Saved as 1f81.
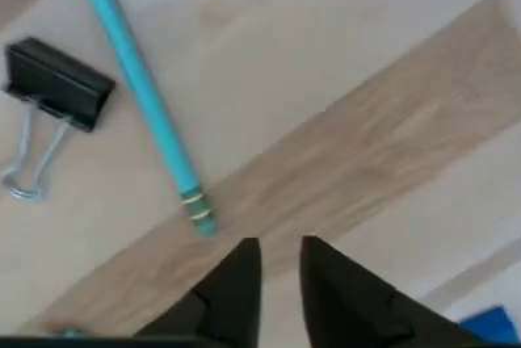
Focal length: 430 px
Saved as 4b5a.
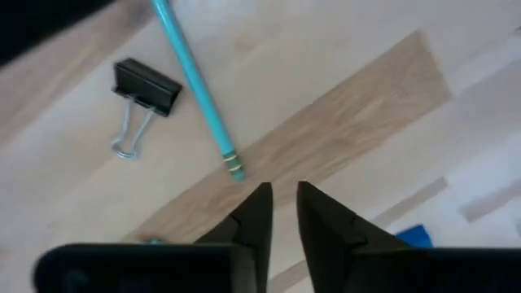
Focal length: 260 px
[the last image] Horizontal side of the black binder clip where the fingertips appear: right
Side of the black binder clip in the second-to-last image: left.
